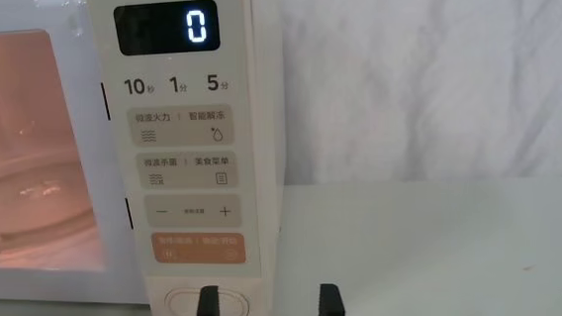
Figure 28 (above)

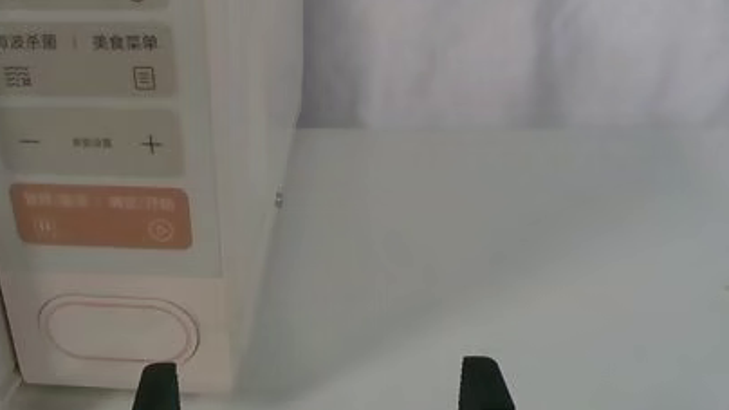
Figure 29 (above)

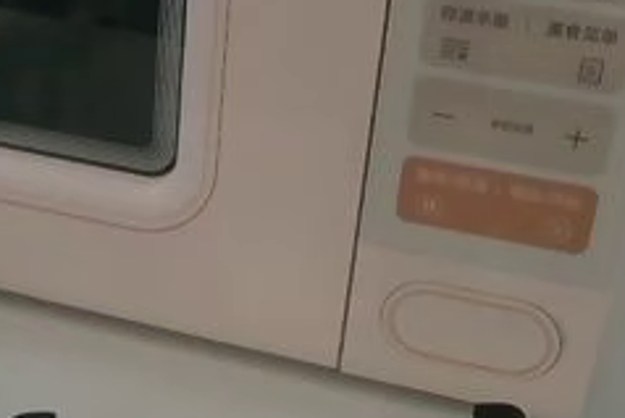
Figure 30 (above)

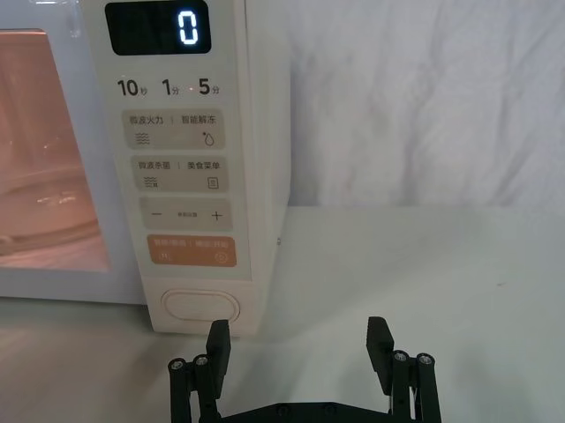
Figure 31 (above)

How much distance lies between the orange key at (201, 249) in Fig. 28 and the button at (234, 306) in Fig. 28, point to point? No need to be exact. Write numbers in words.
Five centimetres
